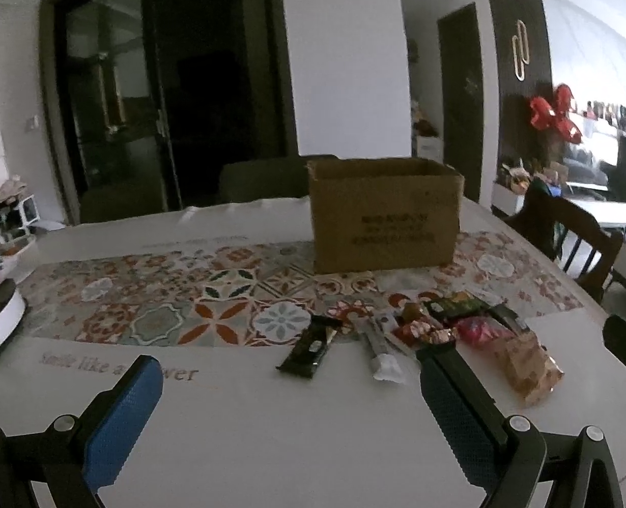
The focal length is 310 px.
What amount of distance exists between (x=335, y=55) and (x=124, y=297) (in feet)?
4.683

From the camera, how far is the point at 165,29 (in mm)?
1270

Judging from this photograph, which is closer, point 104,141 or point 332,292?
point 332,292

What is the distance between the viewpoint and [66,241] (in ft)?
2.482

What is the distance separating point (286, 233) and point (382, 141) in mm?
1116

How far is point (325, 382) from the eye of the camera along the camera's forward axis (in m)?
0.297

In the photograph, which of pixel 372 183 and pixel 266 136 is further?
pixel 266 136

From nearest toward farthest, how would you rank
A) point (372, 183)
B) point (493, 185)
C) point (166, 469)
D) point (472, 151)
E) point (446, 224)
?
1. point (166, 469)
2. point (372, 183)
3. point (446, 224)
4. point (493, 185)
5. point (472, 151)

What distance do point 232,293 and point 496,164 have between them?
2692 millimetres

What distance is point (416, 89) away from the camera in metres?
3.737

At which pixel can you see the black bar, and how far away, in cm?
(311, 348), 33.0 cm

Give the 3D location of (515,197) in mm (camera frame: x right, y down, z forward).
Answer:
(1577, -457, 2040)

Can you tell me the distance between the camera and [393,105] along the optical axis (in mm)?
1446

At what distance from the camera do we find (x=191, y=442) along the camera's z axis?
23.1 centimetres

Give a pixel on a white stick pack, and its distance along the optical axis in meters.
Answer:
(382, 356), 0.306 meters

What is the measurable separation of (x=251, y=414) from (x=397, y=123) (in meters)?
1.561

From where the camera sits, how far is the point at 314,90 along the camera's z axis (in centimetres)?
139.7

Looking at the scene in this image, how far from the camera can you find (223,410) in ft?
0.875

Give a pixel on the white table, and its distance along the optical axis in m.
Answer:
(275, 457), 0.221 m

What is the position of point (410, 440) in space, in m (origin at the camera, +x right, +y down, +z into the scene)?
(0.088, 0.160, 0.228)
